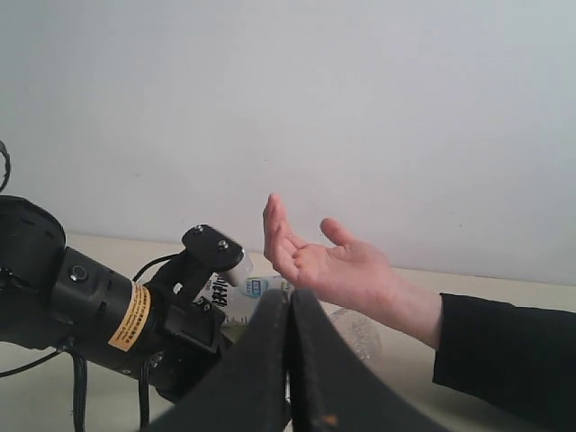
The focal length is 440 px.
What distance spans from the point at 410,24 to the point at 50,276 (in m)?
0.517

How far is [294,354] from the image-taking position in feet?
0.316

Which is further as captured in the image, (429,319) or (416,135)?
(416,135)

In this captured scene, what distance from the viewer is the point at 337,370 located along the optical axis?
7.8 cm

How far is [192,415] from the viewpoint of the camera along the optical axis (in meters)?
0.064

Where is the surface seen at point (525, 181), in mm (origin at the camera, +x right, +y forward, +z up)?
(328, 617, 24)

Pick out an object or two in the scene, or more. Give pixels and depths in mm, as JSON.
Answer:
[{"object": "pale table", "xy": [36, 396], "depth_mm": 439}, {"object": "black sleeve", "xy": [504, 352], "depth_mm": 337}, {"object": "white-labelled bottle", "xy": [236, 301], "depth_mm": 513}]

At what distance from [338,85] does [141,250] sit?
0.429m

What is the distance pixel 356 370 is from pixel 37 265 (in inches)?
9.79

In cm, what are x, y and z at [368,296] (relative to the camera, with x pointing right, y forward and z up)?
(6.6, 35.9, -7.9)

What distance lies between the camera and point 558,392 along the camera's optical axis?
323 millimetres

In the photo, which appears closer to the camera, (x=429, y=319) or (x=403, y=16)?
(x=429, y=319)

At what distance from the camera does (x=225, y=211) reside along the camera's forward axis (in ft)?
2.452

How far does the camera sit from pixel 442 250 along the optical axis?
67.9 centimetres

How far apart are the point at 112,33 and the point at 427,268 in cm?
60.9

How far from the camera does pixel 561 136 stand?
23.10 inches

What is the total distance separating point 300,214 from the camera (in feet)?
2.346

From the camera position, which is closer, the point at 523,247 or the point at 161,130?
the point at 523,247
